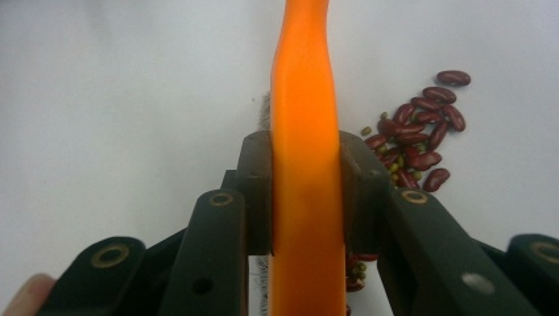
> the orange handle at [305, 99] further than 160 millimeters from cam
No.
> Tell me the distance from the viewpoint to the spot at [327, 119]. Answer in a sentence.
Along the camera's viewing axis, the spot at [327, 119] is 81 millimeters out.
> Where along the depth axis is the spot at [281, 202], counting from the camera? Answer in a sentence.
Along the camera's viewing axis, the spot at [281, 202] is 85 millimeters out.
> Which is nearest the camera out of the spot at [545, 237] and the spot at [352, 145]? Answer in a sentence.
The spot at [545, 237] and the spot at [352, 145] differ in depth, and the closer of them is the spot at [545, 237].
> What's the depth to the spot at [302, 131]? Tell me briefly.
The camera depth at the spot at [302, 131] is 79 millimeters.
> Need depth of the spot at [17, 95] from the camera. Answer in a sentence.
The range from the camera to the spot at [17, 95] is 199 millimeters.
> Guess how far the spot at [292, 44] is from the lens. Answer in a sentence.
In this image, the depth of the spot at [292, 44] is roughly 80 millimeters.
> What is the direct line distance between the orange handle at [305, 99] and the spot at [545, 237]? Answer in a sentence.
The Euclidean distance from the orange handle at [305, 99] to the spot at [545, 237] measures 62 millimeters.
